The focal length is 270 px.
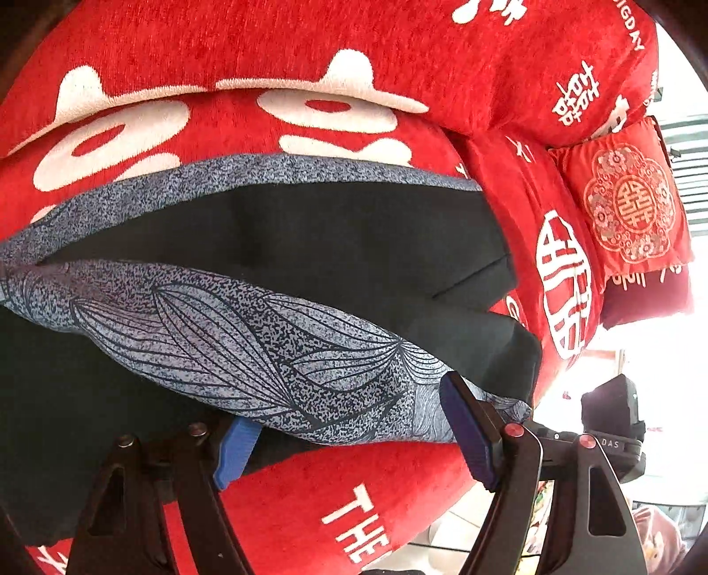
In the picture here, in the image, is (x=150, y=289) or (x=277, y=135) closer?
(x=150, y=289)

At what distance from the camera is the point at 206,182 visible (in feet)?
0.40

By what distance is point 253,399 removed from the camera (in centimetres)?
9.5

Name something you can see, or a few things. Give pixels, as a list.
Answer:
- red blanket [309, 35]

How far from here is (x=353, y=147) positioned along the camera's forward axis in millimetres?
198

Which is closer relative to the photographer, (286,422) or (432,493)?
(286,422)

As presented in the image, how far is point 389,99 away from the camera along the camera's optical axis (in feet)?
0.64

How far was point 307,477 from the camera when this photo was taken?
0.468ft

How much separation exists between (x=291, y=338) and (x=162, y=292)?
5.9cm

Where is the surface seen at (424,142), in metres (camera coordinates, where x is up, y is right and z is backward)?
(0.170, 0.073, -0.252)

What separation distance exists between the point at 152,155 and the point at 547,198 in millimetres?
564

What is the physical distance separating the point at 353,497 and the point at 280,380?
0.402ft

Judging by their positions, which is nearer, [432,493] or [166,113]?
[166,113]

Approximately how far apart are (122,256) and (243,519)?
16.7 centimetres

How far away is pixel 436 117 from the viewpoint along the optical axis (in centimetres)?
23.5

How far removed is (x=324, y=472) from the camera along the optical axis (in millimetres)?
148

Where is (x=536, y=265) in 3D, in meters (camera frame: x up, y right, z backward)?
(0.052, 0.261, -0.335)

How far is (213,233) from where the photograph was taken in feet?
0.41
